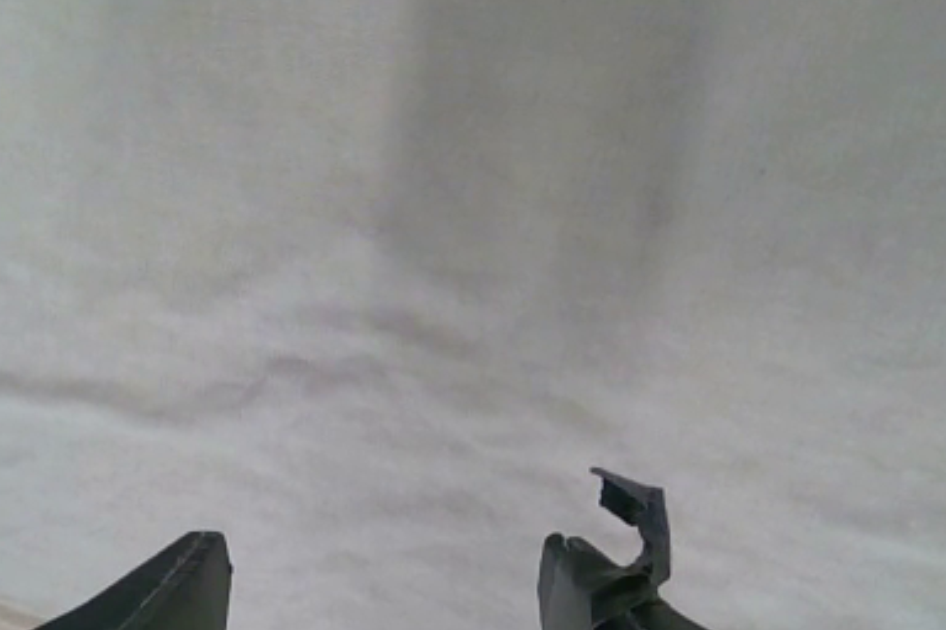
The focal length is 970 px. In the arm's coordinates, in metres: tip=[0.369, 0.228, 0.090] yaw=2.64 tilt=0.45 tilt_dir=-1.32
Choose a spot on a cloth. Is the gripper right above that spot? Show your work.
Cloth: pixel (89, 203)
Going straight down, the gripper lands at: (492, 354)
Gap right in the image ≈ -0.094 m
Gap up in the image ≈ 0.025 m
Image right, in the arm's axes = (cos(yaw), sin(yaw)) = (cos(2.64), sin(2.64)) = (-0.877, 0.481)
Image up, in the arm's axes = (-sin(yaw), cos(yaw)) = (-0.481, -0.877)
Move = gap right × image right + gap up × image up = -0.094 × (-0.877, 0.481) + 0.025 × (-0.481, -0.877) = (0.070, -0.067) m
Goal = tip + move = (0.369, 0.228) + (0.070, -0.067) = (0.439, 0.161) m
Length of the move = √(0.070² + (-0.067)²) = 0.097 m
Lined up (within 0.02 m)? 0.097 ≥ 0.02, so no
